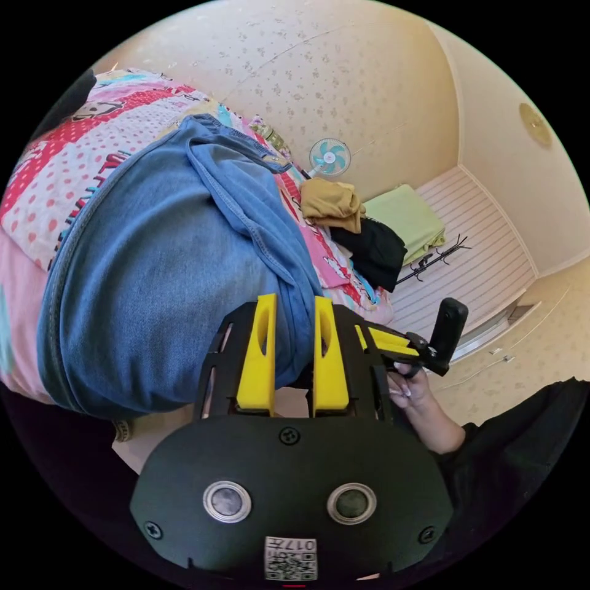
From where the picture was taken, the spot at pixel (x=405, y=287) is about 240.3 cm away.
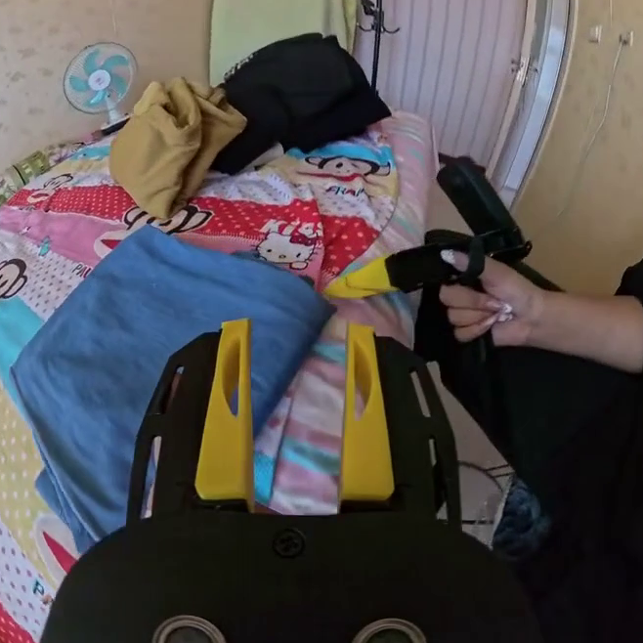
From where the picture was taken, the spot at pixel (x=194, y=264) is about 31.2 cm away.
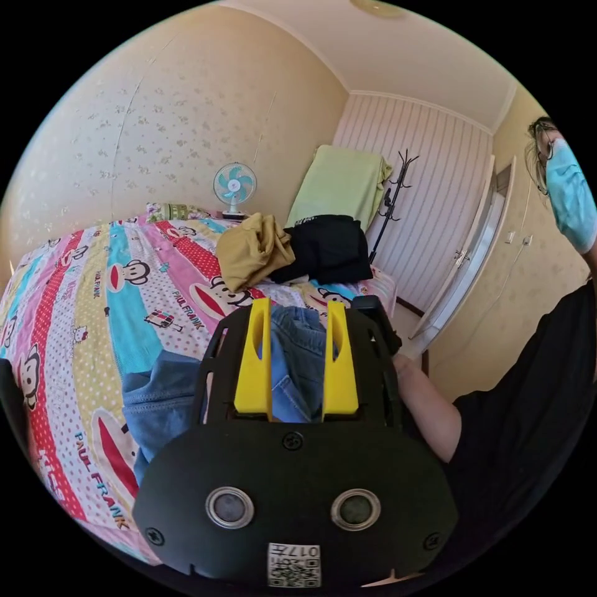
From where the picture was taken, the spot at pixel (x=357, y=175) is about 175.5 cm away.
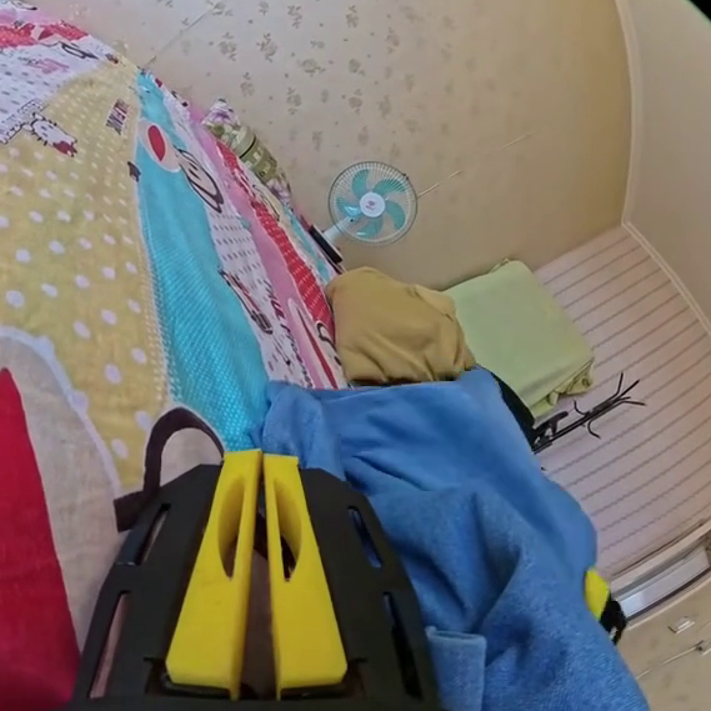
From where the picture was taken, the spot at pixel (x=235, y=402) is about 21.7 cm away.
